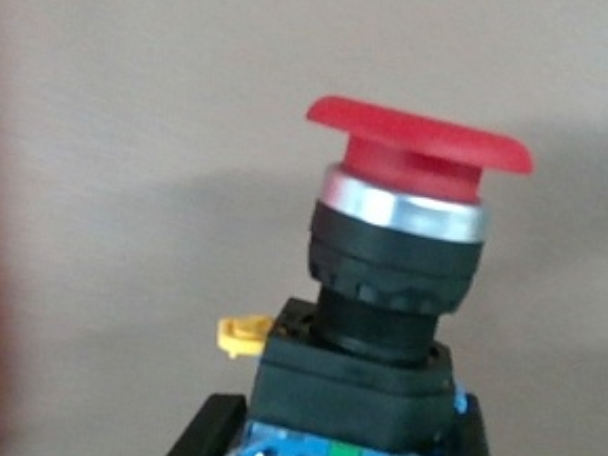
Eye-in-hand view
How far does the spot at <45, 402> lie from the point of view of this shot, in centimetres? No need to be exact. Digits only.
22
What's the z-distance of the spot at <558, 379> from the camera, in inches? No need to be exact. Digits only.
8
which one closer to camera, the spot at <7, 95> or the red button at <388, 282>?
red button at <388, 282>
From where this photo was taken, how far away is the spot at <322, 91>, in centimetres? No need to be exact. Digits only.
21
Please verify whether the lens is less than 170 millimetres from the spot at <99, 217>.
No
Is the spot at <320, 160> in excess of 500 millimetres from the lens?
No
